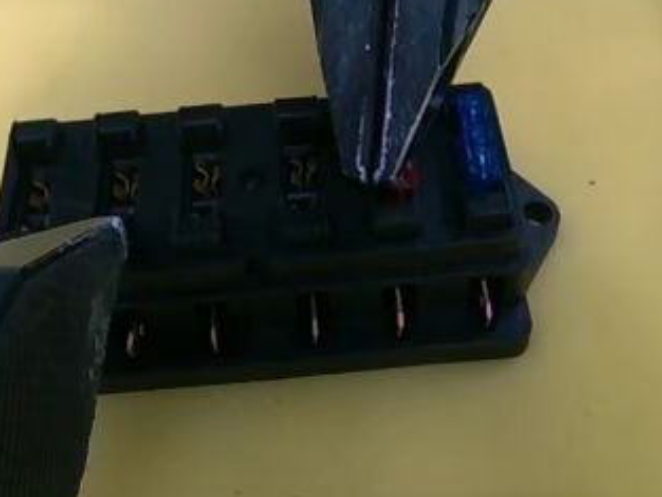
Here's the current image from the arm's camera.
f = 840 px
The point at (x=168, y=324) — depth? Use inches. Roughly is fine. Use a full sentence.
The z-distance from the camera to the point at (x=168, y=324) is 6 inches.
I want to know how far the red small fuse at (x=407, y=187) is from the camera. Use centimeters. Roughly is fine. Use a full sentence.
From the lens, the red small fuse at (x=407, y=187) is about 13 centimeters away.
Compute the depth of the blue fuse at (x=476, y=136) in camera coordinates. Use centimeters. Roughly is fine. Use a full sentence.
The blue fuse at (x=476, y=136) appears at a camera distance of 13 centimeters.
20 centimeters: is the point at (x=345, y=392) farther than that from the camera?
no
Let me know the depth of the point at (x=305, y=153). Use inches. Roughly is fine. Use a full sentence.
The point at (x=305, y=153) lies at roughly 5 inches from the camera.
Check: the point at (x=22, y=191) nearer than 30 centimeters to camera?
yes
